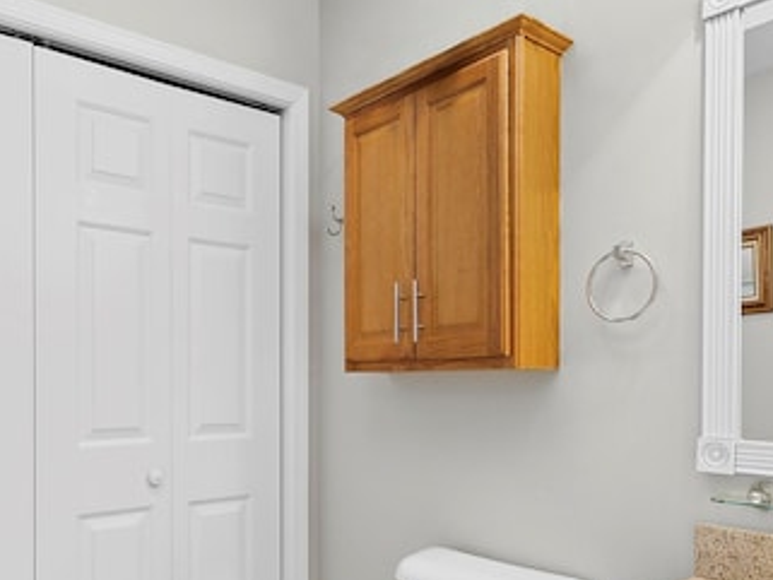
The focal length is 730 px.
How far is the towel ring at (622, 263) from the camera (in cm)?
154.9
